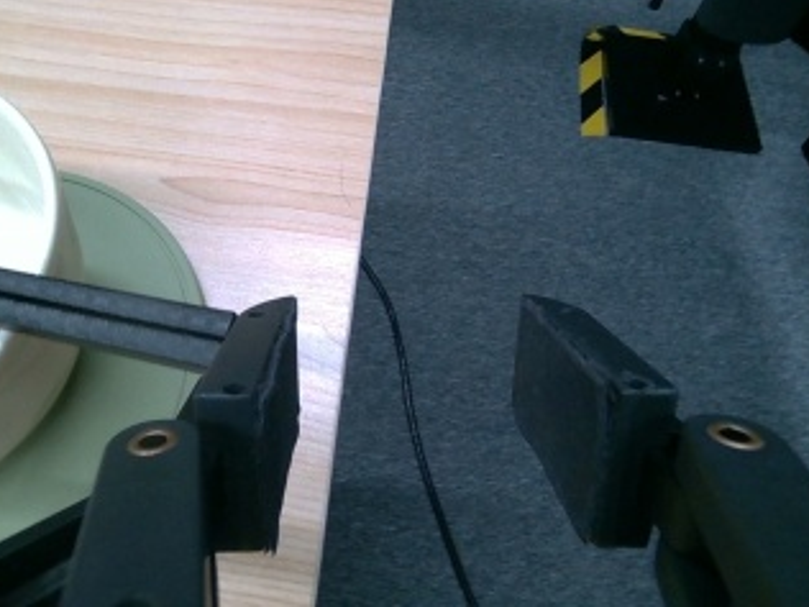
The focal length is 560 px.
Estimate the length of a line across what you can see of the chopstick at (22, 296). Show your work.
True size ≈ 1.2 cm
Endpoints: (16, 330), (26, 275)
Apparent size = √((26 - 16)² + (330 - 275)²) = 56 px
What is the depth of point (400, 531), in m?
0.80
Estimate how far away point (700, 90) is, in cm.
120.5
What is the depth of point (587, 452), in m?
0.07
